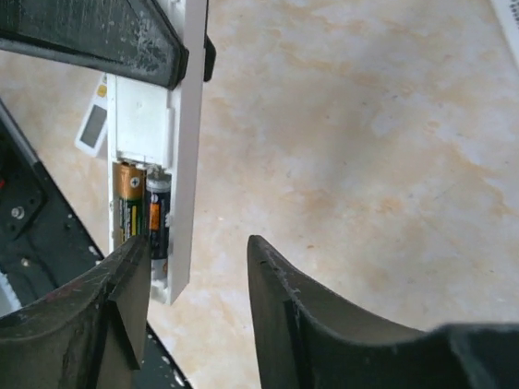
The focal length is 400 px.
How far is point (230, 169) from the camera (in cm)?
32.4
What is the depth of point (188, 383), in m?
0.325
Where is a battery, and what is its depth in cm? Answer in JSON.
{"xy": [159, 181], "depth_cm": 14.4}
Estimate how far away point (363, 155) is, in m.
0.275
